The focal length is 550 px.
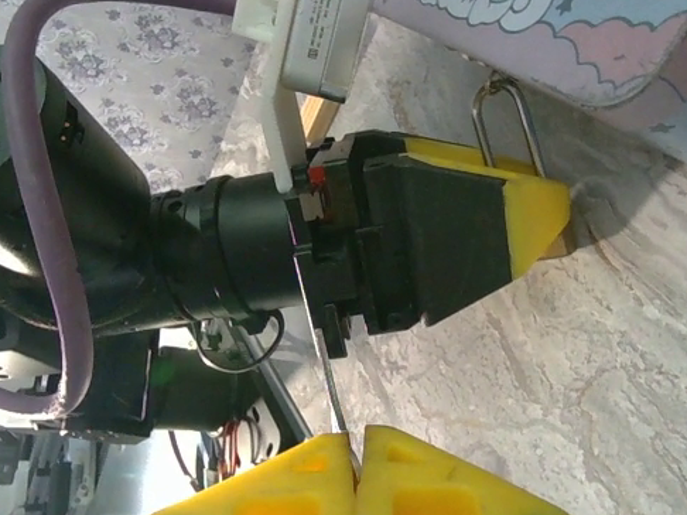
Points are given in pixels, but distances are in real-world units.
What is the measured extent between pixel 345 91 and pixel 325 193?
35 millimetres

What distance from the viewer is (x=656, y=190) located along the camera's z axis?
0.193 meters

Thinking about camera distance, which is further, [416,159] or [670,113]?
[416,159]

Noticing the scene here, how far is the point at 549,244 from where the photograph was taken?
0.197 meters

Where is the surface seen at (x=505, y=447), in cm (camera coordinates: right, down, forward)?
(6.6, 7.8, 22.4)

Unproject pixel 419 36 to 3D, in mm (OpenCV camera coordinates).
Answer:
(47, -138, 340)

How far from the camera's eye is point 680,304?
0.178 meters

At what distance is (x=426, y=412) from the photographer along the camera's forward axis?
0.267 m

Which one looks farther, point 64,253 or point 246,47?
point 246,47

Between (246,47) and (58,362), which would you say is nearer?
(58,362)

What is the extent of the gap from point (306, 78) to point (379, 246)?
0.206 ft

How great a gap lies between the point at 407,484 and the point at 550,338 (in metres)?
0.163

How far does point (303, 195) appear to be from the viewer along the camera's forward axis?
0.585 ft

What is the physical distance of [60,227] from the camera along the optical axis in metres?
0.138

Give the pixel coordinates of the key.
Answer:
(338, 413)

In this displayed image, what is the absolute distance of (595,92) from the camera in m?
0.134

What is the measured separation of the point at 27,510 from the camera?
1093 millimetres

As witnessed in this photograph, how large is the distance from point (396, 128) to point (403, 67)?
42 millimetres
